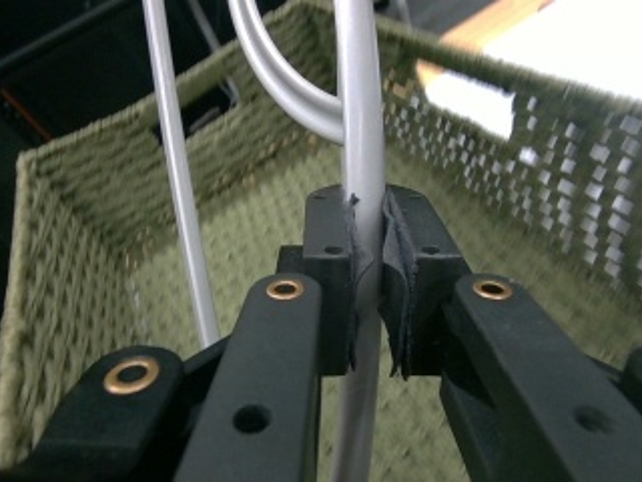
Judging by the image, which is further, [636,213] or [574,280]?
[574,280]

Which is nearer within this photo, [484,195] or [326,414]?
[326,414]

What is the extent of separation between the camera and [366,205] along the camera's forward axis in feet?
0.343

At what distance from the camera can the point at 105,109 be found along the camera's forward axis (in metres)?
1.523

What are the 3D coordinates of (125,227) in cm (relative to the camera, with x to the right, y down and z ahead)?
(-17.4, -1.2, 39.2)

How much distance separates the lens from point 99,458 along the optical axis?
5.0 centimetres

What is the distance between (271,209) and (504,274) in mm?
200

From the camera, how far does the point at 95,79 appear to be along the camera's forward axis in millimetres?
1464

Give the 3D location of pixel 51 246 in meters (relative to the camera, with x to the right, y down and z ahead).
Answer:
(-0.181, 0.003, 0.297)

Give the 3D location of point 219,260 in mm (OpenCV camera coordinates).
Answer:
(-82, 15, 356)

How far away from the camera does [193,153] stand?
0.389m

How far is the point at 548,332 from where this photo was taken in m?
0.065

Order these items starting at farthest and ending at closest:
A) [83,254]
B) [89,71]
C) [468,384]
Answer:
[89,71], [83,254], [468,384]

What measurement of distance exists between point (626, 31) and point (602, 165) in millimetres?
294

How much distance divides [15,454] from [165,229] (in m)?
0.250

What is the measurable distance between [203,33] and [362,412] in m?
1.587

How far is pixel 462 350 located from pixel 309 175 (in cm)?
32.6

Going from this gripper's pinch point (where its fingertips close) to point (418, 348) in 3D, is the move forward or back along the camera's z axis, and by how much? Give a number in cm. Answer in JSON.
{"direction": "back", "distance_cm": 2.3}

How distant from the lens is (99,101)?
1.502m

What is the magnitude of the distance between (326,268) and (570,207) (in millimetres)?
194

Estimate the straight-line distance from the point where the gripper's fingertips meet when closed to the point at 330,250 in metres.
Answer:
0.027

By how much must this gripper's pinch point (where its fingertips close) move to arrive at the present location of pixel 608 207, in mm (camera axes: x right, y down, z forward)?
(124, -18, 92)

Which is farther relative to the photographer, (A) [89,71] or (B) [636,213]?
(A) [89,71]

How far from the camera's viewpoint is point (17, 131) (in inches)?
55.29

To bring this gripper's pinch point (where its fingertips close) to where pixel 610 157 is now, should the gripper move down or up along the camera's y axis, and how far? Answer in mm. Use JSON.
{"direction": "up", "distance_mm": 40}

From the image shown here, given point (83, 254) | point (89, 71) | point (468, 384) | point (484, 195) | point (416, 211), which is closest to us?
point (468, 384)

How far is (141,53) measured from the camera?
4.837ft
